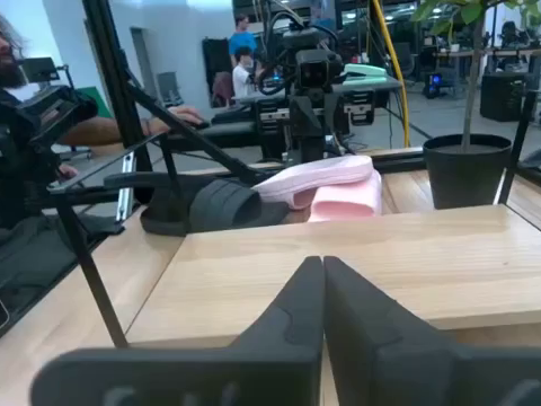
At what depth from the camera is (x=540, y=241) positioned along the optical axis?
0.345 metres

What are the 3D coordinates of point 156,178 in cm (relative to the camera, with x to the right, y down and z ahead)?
(-16.6, -3.5, 54.6)

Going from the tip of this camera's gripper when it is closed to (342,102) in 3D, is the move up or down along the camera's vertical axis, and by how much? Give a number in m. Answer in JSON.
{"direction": "up", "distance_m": 0.182}

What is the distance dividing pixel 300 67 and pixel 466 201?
309 mm

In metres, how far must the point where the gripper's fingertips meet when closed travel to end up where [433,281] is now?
0.246

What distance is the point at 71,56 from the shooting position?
4582 millimetres

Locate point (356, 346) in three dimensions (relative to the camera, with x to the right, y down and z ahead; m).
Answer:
(0.017, 0.028, 0.070)

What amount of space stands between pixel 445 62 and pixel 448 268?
18.574ft

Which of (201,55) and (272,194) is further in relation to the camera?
(201,55)

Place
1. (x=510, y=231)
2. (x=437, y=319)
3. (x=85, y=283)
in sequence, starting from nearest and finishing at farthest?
(x=437, y=319) → (x=510, y=231) → (x=85, y=283)

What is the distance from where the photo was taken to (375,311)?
0.228 ft

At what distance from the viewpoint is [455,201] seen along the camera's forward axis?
0.507 meters

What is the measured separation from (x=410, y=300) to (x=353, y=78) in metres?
0.874

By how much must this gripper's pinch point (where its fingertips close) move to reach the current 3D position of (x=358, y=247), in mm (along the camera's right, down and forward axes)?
(78, 28, 279)

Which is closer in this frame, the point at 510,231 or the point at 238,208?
the point at 510,231

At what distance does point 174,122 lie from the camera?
750 millimetres

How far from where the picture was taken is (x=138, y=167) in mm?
774

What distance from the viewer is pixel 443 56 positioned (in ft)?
16.475

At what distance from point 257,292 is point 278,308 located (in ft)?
0.902

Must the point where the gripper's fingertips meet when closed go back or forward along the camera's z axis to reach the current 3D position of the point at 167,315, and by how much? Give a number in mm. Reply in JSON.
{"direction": "forward", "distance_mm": 219}

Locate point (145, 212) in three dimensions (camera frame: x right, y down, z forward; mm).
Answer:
(-202, 16, 609)

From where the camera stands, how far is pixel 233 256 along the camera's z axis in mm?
408

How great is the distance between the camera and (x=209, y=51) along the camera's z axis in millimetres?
4544

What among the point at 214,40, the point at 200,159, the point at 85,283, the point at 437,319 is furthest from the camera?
the point at 214,40

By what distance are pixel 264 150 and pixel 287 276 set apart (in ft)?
2.591

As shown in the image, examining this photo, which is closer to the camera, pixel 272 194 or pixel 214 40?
pixel 272 194

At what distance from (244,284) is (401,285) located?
0.146 metres
